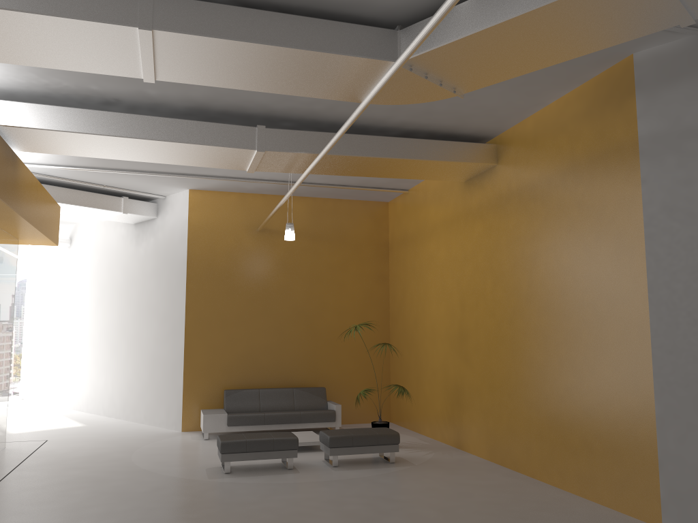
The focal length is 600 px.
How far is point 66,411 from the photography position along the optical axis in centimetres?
1392

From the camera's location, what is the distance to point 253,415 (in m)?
10.3

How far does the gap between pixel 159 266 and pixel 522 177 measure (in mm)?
7415

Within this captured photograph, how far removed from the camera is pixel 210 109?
745 cm

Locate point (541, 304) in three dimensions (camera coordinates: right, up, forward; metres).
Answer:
(2.33, -0.52, 7.32)

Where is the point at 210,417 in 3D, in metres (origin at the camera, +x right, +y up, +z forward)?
(-2.32, -2.62, 10.13)

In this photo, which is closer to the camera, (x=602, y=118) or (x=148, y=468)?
(x=602, y=118)

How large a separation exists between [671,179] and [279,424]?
733 cm

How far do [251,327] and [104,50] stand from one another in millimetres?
7139

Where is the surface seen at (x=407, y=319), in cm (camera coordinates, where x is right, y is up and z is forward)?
(110, -109, 1143)

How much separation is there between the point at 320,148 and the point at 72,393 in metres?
10.1

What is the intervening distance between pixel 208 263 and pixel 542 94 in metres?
6.89

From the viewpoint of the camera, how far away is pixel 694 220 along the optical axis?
215 inches

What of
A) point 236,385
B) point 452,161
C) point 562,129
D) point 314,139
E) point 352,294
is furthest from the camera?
point 352,294

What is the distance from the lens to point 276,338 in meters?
11.6

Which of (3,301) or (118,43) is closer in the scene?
(118,43)

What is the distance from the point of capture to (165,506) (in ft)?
20.2

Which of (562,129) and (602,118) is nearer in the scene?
(602,118)

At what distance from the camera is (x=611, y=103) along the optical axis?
6249 millimetres

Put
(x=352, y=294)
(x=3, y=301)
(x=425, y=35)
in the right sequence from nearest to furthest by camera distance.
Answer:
1. (x=425, y=35)
2. (x=3, y=301)
3. (x=352, y=294)

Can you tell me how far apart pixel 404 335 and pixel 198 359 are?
389 centimetres

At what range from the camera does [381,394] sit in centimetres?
1211

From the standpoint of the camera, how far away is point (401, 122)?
7921 mm
